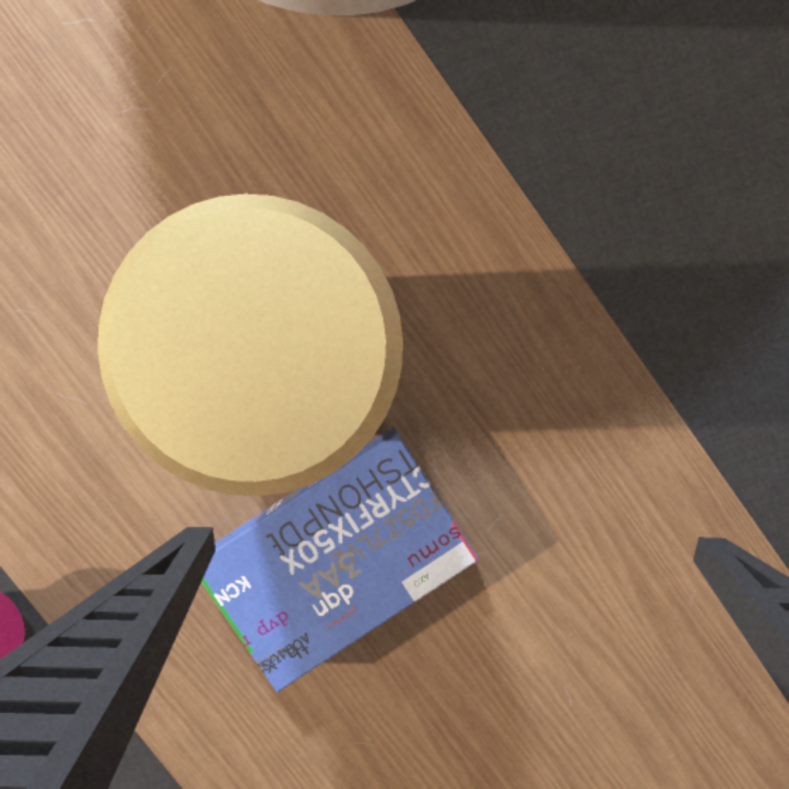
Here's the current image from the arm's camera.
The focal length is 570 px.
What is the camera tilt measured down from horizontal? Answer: 86°
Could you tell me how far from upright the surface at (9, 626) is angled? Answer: 0°
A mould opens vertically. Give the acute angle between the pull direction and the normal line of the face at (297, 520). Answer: 0°
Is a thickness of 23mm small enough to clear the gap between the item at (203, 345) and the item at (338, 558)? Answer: no
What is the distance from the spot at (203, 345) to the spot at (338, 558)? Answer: 128mm
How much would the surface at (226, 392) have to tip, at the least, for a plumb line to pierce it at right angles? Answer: 0°
